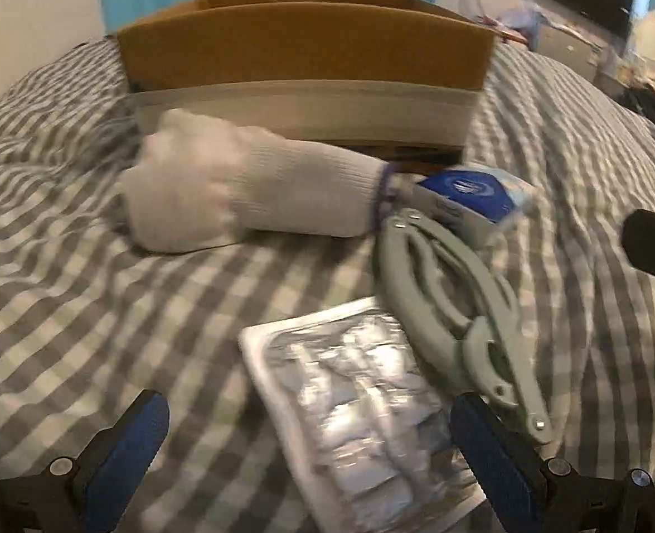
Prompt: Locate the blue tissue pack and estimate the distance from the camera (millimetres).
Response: (467, 193), 161 mm

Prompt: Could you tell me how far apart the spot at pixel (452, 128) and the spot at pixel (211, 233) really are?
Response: roughly 152 mm

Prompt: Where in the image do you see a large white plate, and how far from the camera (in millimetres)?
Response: No large white plate in view, so I can't say.

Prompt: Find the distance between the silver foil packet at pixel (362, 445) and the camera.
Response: roughly 96 mm

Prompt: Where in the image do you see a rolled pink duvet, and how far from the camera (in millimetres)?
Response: I can't tell, because I don't see any rolled pink duvet.

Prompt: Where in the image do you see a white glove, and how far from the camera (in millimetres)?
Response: (233, 188), 137 mm

